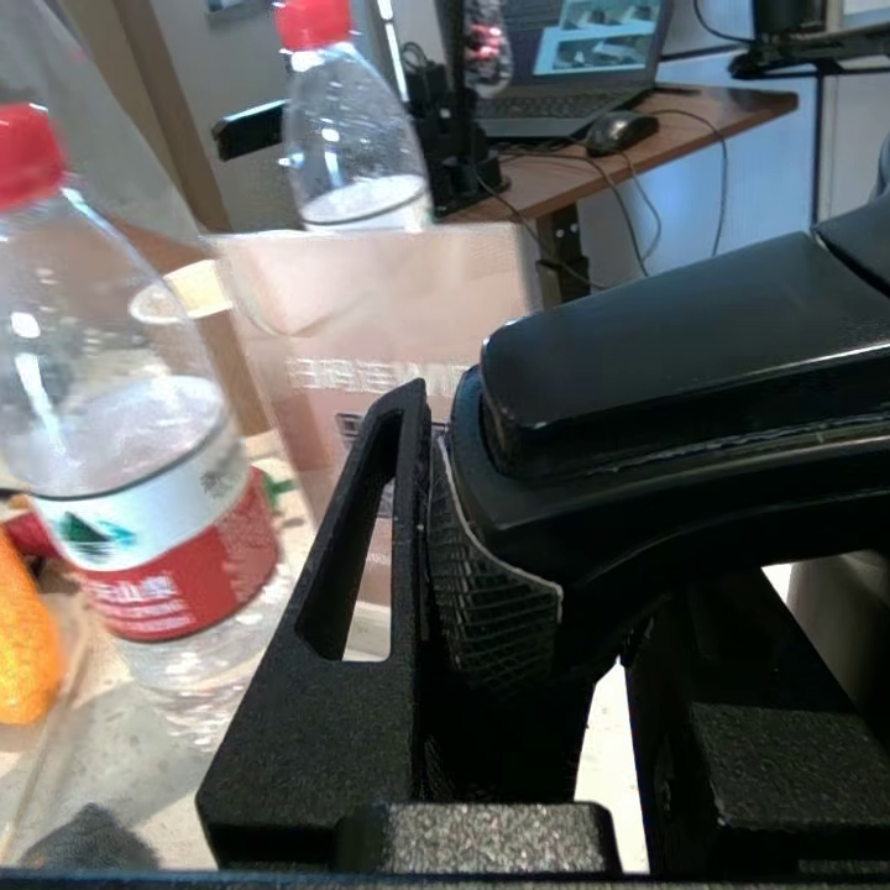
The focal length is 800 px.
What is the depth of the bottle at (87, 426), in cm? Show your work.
True size ≈ 6.0 cm
Edge pixels: (13, 472), (206, 354)
Size in pixels = √((206 - 13)² + (472 - 354)²) = 226 px
Depth = focal length × true size / size in pixels = 800 × 6.0 / 226 = 21.2 cm
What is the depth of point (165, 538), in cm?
22.5
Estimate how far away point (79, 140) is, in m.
0.727
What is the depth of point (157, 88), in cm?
260.2
